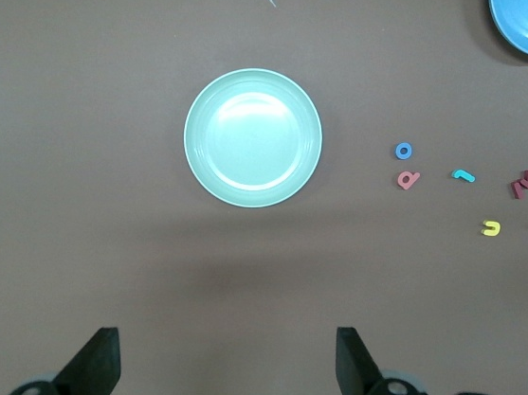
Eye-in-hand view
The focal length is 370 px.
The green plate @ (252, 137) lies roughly 41.0 centimetres from the fingertips.
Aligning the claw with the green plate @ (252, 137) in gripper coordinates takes 1.0 centimetres to the right and 11.5 centimetres up.
